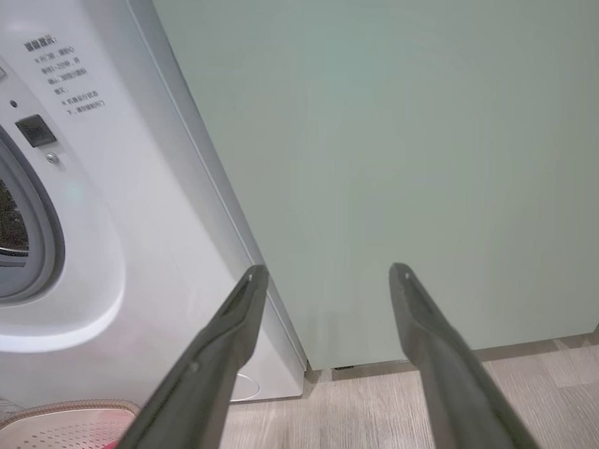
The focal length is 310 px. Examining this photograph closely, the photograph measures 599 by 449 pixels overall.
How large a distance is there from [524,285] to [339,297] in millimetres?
224

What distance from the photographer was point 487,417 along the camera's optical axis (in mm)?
50

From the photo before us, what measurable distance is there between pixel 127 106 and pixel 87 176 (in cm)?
9.3

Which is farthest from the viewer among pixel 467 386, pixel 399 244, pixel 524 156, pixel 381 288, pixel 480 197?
pixel 381 288

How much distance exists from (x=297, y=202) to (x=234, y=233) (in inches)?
2.97

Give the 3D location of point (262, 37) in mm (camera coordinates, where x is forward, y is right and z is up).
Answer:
(213, -24, 123)

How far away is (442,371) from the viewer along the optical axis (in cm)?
6.2

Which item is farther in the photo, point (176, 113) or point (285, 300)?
point (285, 300)

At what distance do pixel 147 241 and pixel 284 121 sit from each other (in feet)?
0.564

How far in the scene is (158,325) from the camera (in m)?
0.380

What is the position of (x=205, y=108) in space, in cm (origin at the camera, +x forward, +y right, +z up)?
(24.1, -6.9, 8.5)

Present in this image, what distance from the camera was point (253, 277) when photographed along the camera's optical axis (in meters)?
0.100

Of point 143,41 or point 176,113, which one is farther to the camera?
point 176,113

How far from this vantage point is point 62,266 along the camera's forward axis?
0.360 m

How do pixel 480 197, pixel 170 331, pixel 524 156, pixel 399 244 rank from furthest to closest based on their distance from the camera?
pixel 170 331 → pixel 399 244 → pixel 480 197 → pixel 524 156

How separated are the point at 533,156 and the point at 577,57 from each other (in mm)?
76

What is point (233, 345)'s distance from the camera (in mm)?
77

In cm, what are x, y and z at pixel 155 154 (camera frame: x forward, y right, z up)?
(25.0, -11.0, 5.3)

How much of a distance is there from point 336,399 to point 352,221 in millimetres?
372

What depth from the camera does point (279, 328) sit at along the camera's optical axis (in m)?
0.407

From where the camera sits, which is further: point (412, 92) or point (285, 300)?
point (285, 300)

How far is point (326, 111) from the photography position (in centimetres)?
23.8

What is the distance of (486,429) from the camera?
49mm
